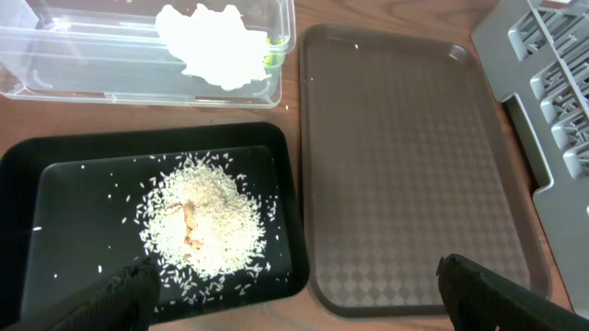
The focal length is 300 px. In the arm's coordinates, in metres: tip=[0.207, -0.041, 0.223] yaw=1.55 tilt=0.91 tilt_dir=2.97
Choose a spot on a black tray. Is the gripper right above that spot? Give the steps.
Black tray: pixel (53, 192)
Spot straight below the gripper: (250, 293)
Gap right in the image: about -0.209 m
Gap up in the image: about 0.092 m
Image right, in the arm's axes = (cos(yaw), sin(yaw)) = (cos(1.55), sin(1.55)) = (0.021, 1.000)
Image up, in the arm's axes = (-sin(yaw), cos(yaw)) = (-1.000, 0.021)
Move = gap right * image right + gap up * image up = -0.209 * (0.021, 1.000) + 0.092 * (-1.000, 0.021) = (-0.096, -0.207) m
Goal = tip + move = (0.207, -0.041) + (-0.096, -0.207) = (0.111, -0.248) m
Distance to move = sqrt((-0.096)^2 + (-0.207)^2) = 0.228 m
Lined up (within 0.02 m)? 0.228 >= 0.02, so no
